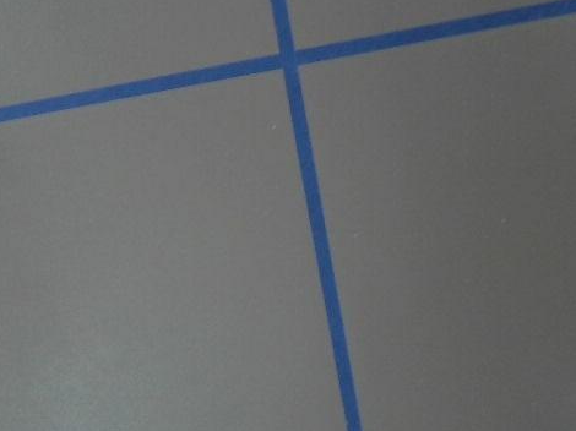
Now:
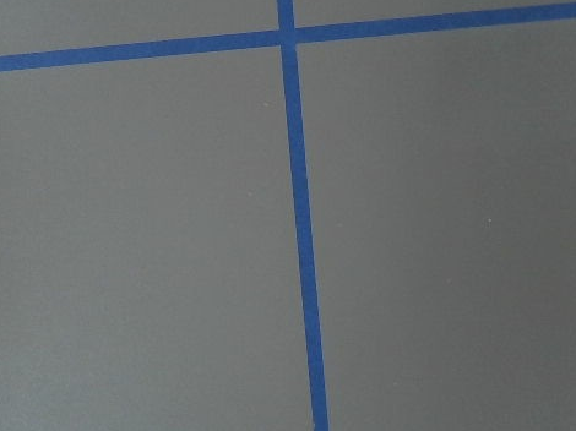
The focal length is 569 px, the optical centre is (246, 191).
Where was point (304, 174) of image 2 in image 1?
[316, 190]
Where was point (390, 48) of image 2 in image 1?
[390, 61]
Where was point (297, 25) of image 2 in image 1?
[297, 47]
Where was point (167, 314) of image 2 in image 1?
[199, 329]
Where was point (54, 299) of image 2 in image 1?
[95, 323]
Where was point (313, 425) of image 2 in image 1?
[344, 423]
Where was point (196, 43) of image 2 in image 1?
[202, 74]
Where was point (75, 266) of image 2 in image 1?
[110, 291]
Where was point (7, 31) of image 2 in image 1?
[25, 79]
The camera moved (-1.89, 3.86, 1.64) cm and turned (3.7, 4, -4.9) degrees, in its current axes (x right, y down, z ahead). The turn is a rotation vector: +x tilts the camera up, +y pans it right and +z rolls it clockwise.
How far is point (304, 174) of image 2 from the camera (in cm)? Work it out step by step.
Same point in image 1: (316, 190)
Lens distortion: small
With the camera's turn undone = (316, 190) rotated by (-3.7, -4, 4.9) degrees = (274, 231)
Parallax in y = 231 - 174 = 57 px
Pixels from centre = 231 - 191 = 40 px
Depth = (focal length * move down - pixels from centre * move ahead) / parallax = (569 * 3.86 - 40 * 1.64) / 57 = (2196.34 - 65.6) / 57 = 2130.74 / 57 = 37.4 cm
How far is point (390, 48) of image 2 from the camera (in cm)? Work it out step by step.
Same point in image 1: (390, 61)
Lens distortion: small
With the camera's turn undone = (390, 61) rotated by (-3.7, -4, 4.9) degrees = (356, 112)
Parallax in y = 112 - 48 = 64 px
Pixels from centre = 112 - 191 = -79 px
Depth = (focal length * move down - pixels from centre * move ahead) / parallax = (569 * 3.86 - (-79) * 1.64) / 64 = (2196.34 - (-129.56)) / 64 = 2325.9 / 64 = 36.3 cm
